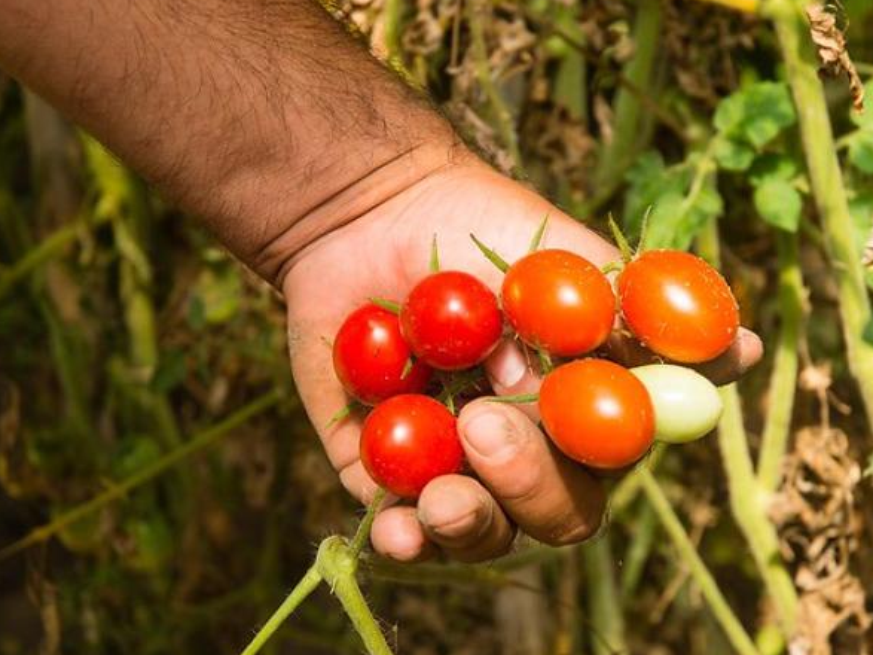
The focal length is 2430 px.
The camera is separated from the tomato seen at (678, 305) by 22.5 inches.
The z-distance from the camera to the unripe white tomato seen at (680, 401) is 22.8 inches.
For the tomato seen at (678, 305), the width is 1.2 inches.
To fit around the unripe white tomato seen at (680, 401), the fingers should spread 0.9 inches.
